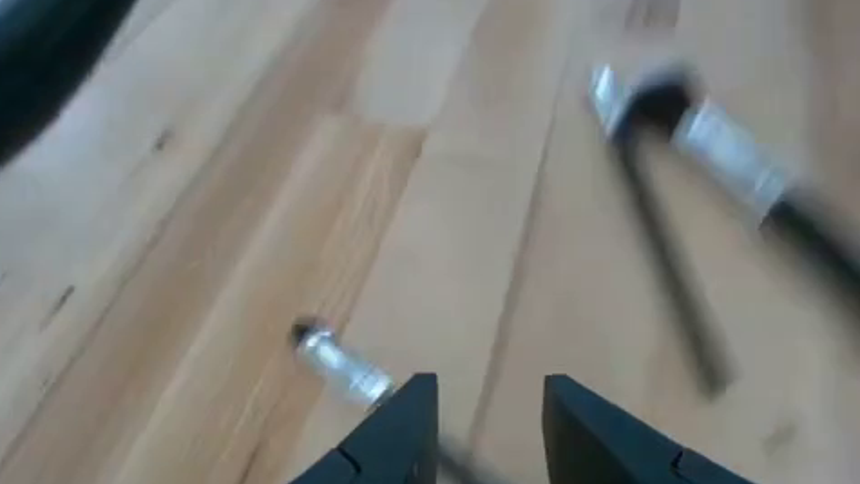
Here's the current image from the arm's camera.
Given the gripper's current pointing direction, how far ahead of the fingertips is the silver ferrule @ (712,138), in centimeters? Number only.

11.4

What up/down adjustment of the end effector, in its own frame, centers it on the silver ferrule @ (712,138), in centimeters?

3.9 up

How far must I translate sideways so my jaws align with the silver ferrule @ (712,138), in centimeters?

8.4 to the right

